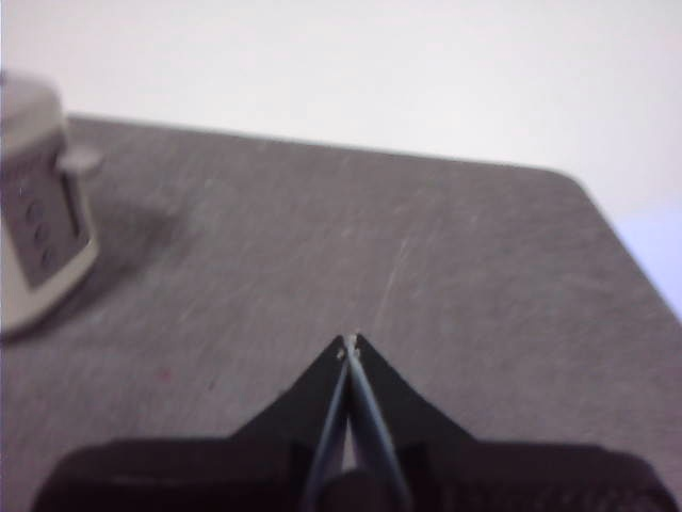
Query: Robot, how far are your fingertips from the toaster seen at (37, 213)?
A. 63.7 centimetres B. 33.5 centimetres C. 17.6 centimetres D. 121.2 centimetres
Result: B
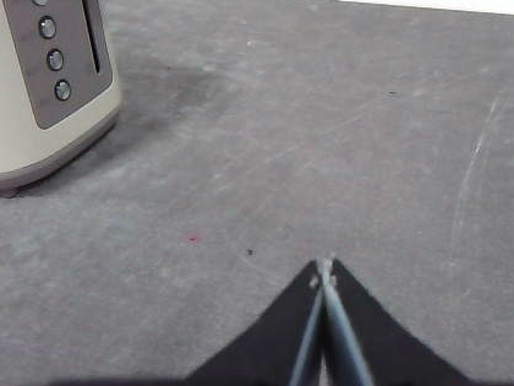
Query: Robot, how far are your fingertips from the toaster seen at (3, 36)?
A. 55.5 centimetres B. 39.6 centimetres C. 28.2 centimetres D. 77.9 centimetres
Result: C
